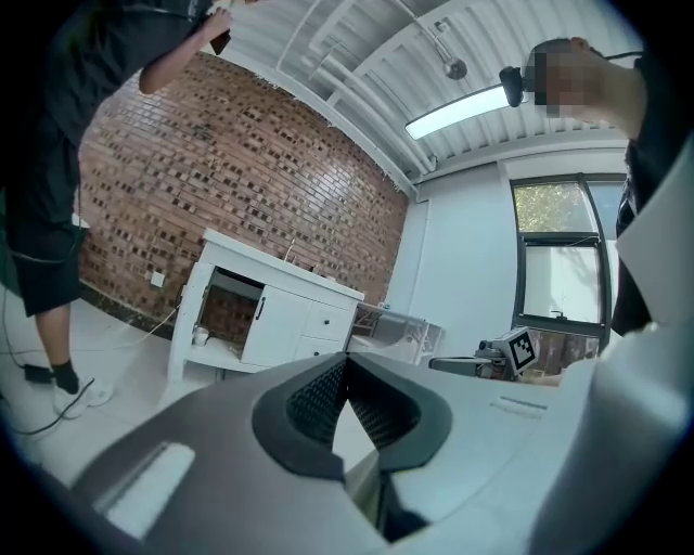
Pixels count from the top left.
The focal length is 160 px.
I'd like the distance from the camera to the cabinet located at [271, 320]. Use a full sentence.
The camera is separated from the cabinet located at [271, 320] by 81.2 cm.
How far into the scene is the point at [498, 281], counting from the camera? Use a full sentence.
The range from the camera to the point at [498, 281] is 118.8 cm.
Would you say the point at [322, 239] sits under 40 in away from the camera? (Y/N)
N.
